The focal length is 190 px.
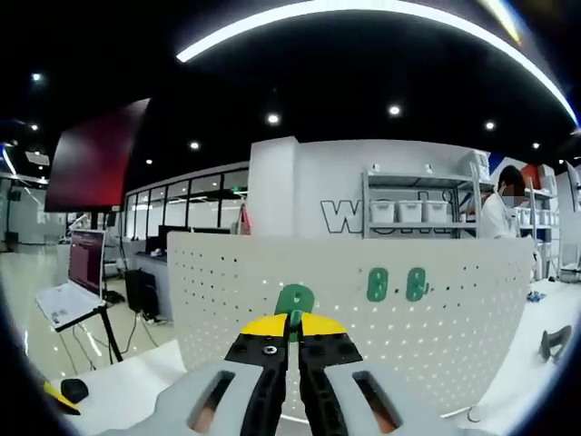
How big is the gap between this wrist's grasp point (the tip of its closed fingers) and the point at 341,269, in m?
0.11

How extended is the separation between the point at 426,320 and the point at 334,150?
285.2cm

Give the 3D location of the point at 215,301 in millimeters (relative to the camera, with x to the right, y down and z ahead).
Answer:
(-133, 132, 292)

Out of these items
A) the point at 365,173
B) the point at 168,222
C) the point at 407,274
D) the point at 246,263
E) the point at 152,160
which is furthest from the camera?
the point at 168,222

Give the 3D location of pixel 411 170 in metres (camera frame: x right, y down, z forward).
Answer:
(1.741, -0.795, 2.356)

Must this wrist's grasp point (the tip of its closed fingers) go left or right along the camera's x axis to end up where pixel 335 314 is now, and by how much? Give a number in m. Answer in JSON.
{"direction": "right", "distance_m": 0.044}

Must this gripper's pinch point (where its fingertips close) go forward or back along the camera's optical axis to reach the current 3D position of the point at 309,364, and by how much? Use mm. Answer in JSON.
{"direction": "back", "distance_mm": 71}

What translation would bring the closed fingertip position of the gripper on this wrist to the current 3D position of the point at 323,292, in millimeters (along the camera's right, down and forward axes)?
(28, 32, 108)

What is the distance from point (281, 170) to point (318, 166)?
551mm

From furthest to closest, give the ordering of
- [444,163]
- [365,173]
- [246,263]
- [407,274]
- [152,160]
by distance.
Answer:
[152,160]
[444,163]
[365,173]
[246,263]
[407,274]

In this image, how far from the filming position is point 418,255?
199 millimetres

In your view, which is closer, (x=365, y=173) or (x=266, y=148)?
(x=365, y=173)

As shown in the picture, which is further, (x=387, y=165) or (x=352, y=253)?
(x=387, y=165)

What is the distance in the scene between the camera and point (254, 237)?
27.2cm

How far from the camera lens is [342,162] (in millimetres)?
2657

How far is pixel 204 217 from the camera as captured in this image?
12.987 feet

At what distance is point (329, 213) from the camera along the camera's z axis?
2641mm

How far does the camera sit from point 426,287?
0.19m

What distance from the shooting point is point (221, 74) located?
1.72 metres

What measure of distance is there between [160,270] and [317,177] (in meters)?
2.48

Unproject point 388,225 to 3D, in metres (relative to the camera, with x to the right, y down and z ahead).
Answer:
(1.039, 0.014, 1.902)

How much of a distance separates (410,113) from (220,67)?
106.26 inches

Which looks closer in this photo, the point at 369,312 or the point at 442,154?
the point at 369,312

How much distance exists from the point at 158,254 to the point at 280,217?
178.6cm

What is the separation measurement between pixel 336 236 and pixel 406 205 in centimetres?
105.2

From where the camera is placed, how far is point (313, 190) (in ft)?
8.98

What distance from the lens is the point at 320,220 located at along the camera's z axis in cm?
266.8
